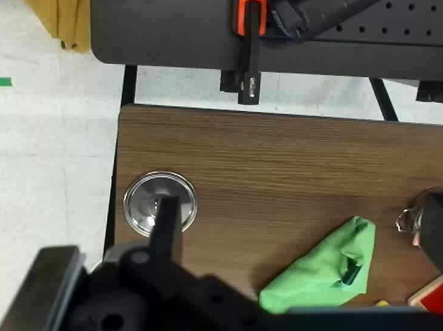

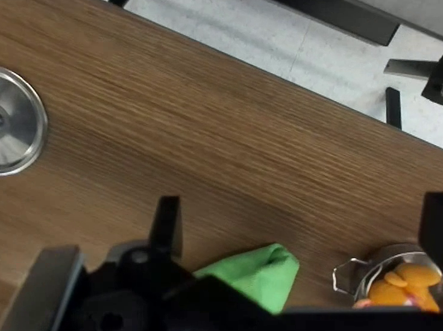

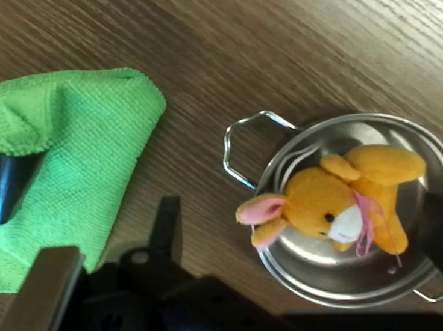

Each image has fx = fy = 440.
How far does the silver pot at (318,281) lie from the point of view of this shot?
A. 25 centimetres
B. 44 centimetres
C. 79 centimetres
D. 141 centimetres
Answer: A
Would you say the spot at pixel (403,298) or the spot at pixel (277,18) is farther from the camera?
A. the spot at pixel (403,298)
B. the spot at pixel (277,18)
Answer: A
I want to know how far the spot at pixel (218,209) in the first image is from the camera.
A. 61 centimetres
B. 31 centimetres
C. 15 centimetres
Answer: A
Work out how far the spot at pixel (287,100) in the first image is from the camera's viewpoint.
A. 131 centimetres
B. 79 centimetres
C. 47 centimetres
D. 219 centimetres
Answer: A
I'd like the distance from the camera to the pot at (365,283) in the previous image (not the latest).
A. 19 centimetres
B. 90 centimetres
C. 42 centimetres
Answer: C
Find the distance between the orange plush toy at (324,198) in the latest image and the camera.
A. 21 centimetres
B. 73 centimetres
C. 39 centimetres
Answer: A
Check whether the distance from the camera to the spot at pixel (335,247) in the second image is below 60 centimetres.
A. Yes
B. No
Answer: A
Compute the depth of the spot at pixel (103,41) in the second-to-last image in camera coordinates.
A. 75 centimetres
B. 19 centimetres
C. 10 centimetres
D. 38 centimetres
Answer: D
